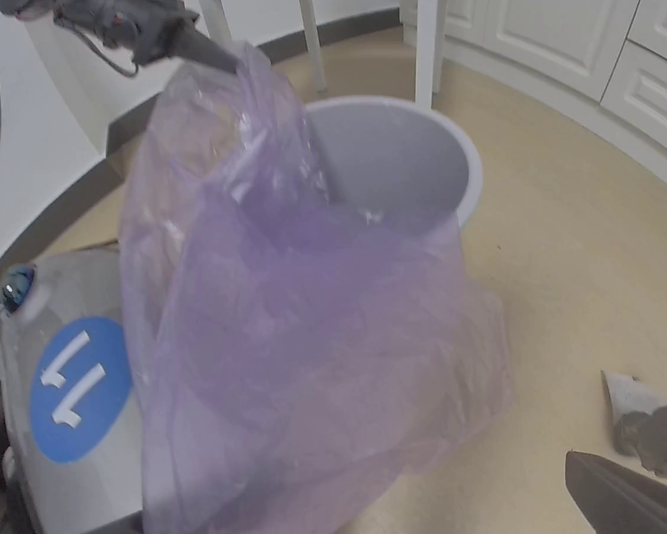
Of the spot at pixel column 616, row 373 and the spot at pixel column 539, row 516, the lower depth value goes to the spot at pixel column 539, row 516.
Comparing how far the spot at pixel column 559, row 426 and the spot at pixel column 525, row 225 are from the camera, the farther is the spot at pixel column 525, row 225.
From the camera's viewpoint, the farther of the spot at pixel column 443, row 71 and the spot at pixel column 550, row 406 is the spot at pixel column 443, row 71.
The z-distance from the camera to the spot at pixel column 532, row 274 is 402 millimetres.
A straight line from the spot at pixel column 539, row 516 to the spot at pixel column 550, row 406 would be 138 millimetres long.
